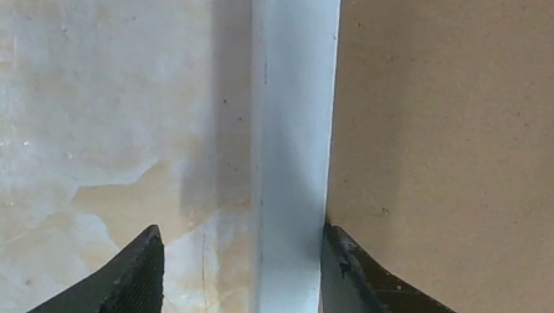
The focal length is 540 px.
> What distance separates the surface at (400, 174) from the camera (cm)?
15.0 cm
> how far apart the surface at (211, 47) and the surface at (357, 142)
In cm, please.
4.7 cm
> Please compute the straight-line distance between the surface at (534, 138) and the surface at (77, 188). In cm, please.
13.0 cm
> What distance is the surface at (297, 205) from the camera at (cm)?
14.4 cm
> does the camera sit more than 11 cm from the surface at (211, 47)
yes
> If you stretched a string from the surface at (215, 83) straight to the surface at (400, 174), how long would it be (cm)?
5.7 cm
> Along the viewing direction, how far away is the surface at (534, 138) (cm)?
15.1 cm
